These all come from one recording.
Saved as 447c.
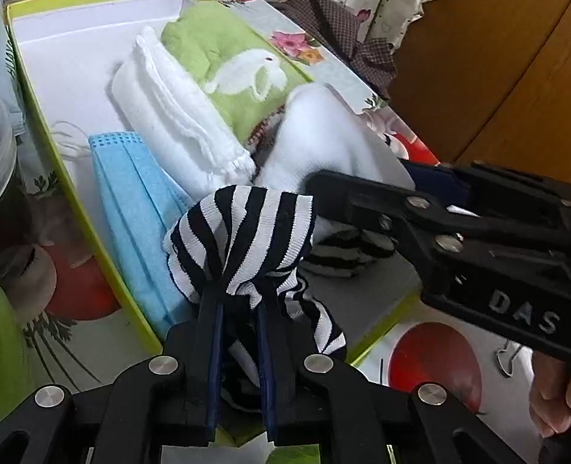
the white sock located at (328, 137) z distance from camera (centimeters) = 13.9
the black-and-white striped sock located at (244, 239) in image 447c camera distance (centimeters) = 11.0
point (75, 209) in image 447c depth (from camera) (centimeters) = 13.2
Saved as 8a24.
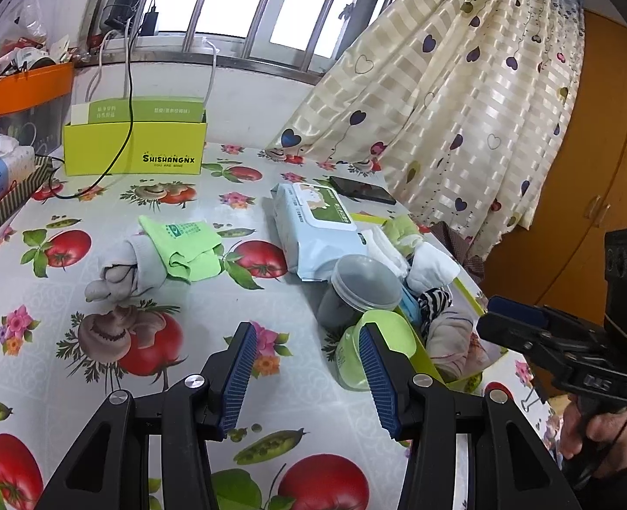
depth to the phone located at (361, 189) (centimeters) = 59.3
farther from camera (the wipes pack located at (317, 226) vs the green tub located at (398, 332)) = wipes pack
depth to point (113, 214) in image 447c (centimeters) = 11.9
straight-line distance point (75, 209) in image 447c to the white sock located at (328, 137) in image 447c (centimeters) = 10.5
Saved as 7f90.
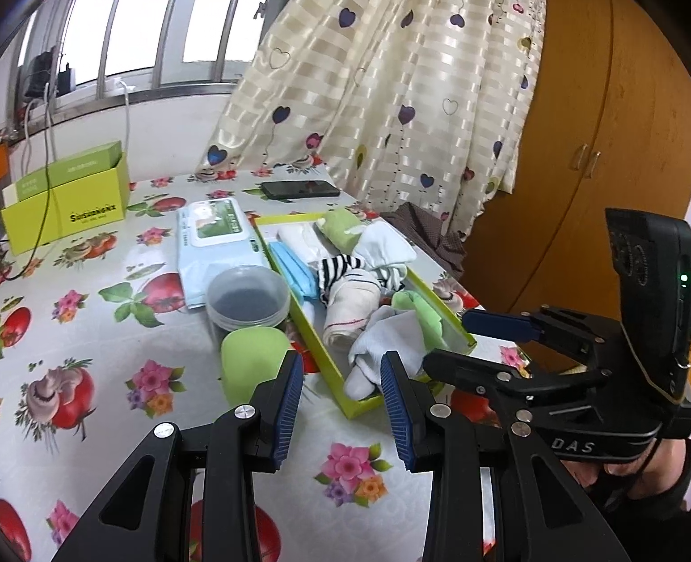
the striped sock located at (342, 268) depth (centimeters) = 27.8
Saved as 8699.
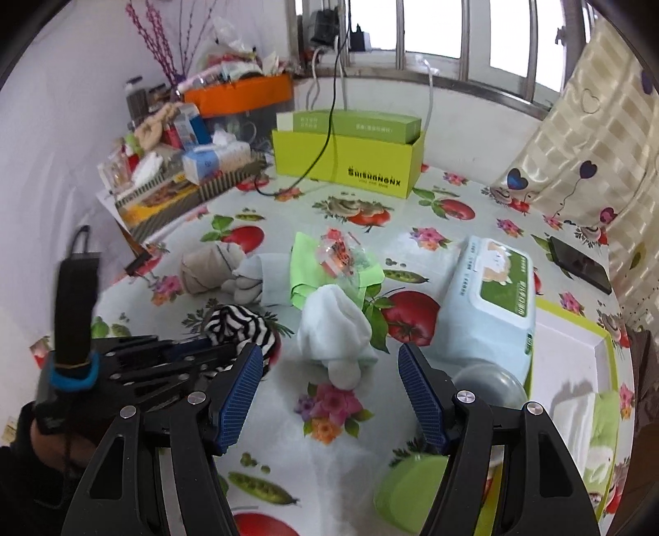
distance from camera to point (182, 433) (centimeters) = 5.5
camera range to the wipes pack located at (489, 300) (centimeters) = 17.3
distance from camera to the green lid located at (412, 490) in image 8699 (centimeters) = 9.4
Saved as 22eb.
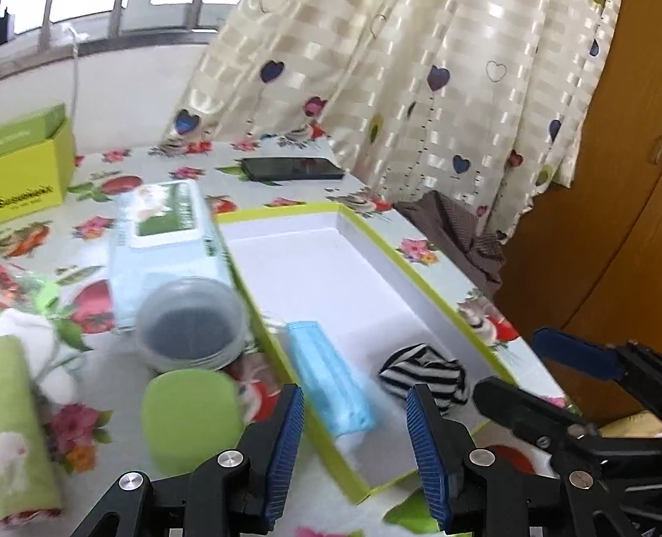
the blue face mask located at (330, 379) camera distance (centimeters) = 19.7
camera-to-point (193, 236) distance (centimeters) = 24.2
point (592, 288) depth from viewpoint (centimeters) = 75.0
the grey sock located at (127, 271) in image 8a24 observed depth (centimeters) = 18.7
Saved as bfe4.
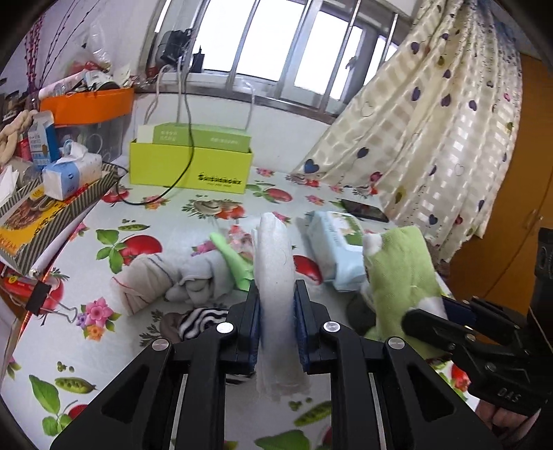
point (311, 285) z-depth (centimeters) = 30.2
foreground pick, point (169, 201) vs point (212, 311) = point (212, 311)
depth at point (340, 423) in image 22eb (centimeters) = 17.8
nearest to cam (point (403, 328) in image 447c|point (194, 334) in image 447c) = point (194, 334) in image 447c
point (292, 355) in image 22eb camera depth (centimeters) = 21.5
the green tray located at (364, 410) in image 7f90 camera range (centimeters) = 20.2
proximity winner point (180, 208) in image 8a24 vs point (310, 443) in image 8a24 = point (310, 443) in image 8a24
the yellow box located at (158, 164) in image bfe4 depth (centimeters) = 38.0
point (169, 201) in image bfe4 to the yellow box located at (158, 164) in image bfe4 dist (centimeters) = 9.2
